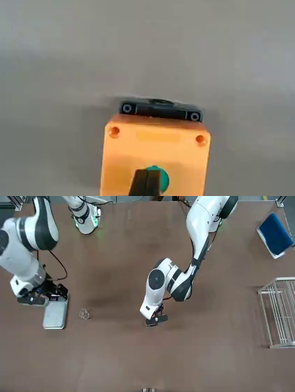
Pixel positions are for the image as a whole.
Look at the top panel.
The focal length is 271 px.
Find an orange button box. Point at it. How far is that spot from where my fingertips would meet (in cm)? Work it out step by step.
Where the fingertips would meet: at (149, 184), depth ≈ 15.6 cm
Orange button box: at (128, 151), depth ≈ 17.3 cm
Ahead = object depth - fingertip depth = 17.3 - 15.6 = 1.7 cm
Right of the fingertips ≈ -1.4 cm
Down from the fingertips ≈ -1.6 cm
Total distance = sqrt(ahead^2 + right^2 + down^2) = sqrt(1.7^2 + (-1.4)^2 + (-1.6)^2) = 2.7 cm
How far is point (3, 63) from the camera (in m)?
0.245
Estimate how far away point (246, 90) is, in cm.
25.6
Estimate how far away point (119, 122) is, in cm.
17.7
